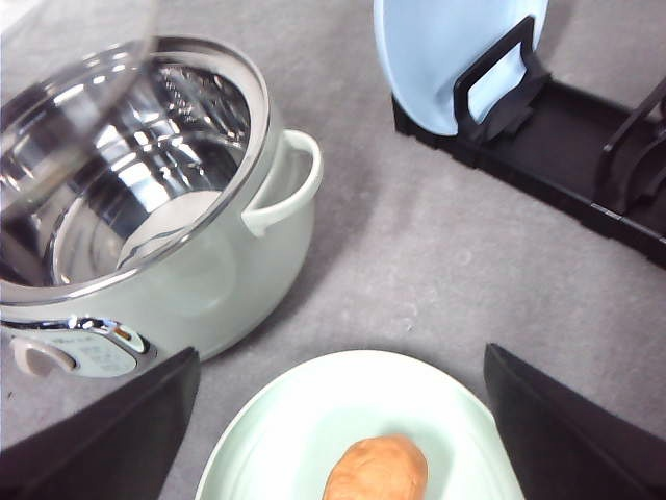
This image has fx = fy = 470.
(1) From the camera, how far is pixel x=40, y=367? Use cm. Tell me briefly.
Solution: Roughly 29.4 centimetres from the viewpoint.
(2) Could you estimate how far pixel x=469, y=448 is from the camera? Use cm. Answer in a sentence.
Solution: It's about 29.3 centimetres away.
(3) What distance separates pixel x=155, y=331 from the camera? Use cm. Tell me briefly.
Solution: 29.2 centimetres from the camera.
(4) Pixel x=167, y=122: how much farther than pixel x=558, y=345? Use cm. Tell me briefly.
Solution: Roughly 9.0 centimetres farther from the camera.
